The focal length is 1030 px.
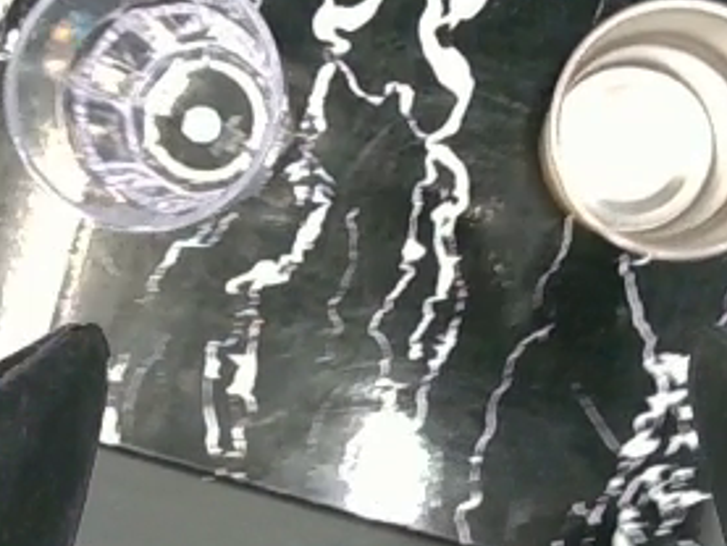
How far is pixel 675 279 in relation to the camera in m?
0.385

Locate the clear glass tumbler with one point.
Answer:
(137,85)

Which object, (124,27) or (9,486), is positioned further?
(124,27)

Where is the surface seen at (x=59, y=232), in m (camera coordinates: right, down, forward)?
(-0.117, -0.016, 0.401)

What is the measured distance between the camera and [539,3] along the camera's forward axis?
0.384 m

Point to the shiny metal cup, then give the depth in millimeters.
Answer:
(675, 122), 379 millimeters

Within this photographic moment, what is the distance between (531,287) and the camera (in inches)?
15.34

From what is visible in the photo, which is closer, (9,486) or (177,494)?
(9,486)

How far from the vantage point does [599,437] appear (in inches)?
15.38

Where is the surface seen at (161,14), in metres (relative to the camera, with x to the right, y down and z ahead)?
(-0.076, -0.098, 0.387)

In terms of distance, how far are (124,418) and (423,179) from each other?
14.7 centimetres

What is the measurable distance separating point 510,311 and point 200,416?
0.125 metres

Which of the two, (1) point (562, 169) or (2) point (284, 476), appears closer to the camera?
(1) point (562, 169)

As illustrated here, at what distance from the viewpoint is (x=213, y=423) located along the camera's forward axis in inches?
15.77

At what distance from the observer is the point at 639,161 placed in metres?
0.381

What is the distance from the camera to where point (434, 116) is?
0.389m

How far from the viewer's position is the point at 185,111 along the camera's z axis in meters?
0.395

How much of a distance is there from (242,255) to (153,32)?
91 mm

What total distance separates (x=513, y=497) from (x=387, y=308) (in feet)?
0.283
